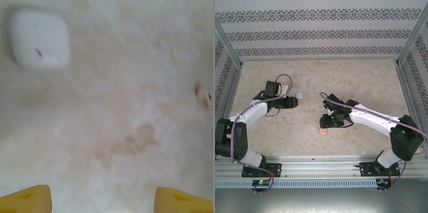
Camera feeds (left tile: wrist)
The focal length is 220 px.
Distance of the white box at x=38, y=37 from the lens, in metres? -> Somewhere near 0.162 metres.
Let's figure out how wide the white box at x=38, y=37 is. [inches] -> About 1.8 inches.
